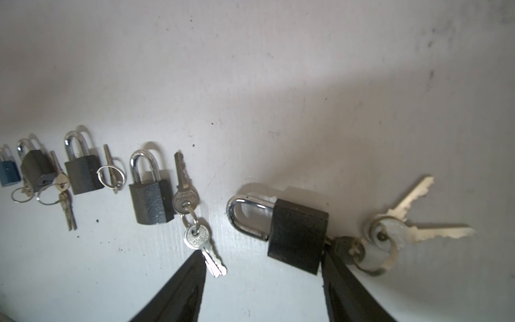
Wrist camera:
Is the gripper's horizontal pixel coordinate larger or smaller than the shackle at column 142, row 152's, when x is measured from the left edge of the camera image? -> Larger.
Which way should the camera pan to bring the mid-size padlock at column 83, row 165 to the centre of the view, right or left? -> Left.
